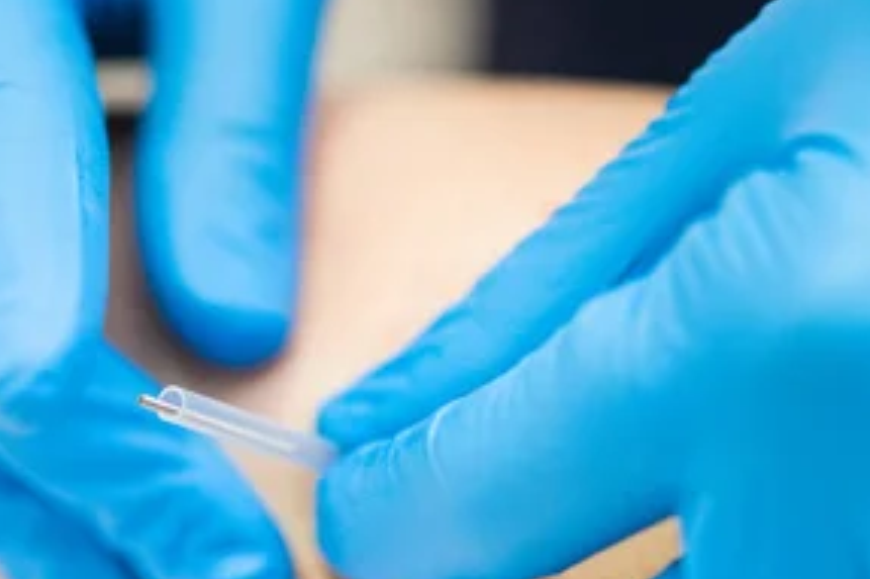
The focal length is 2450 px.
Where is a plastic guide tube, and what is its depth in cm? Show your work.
Pixel: (237, 425)
Edge pixels: (143, 395), (331, 459)
Size in the image = √((331 − 143)² + (459 − 395)²) = 199 px
Physical size ≈ 2.0 cm
Depth = focal length × physical size / size in the image = 2450 × 2.0 / 199 = 24.6 cm
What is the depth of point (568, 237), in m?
0.255
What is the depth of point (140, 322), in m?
0.279
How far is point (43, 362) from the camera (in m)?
0.235
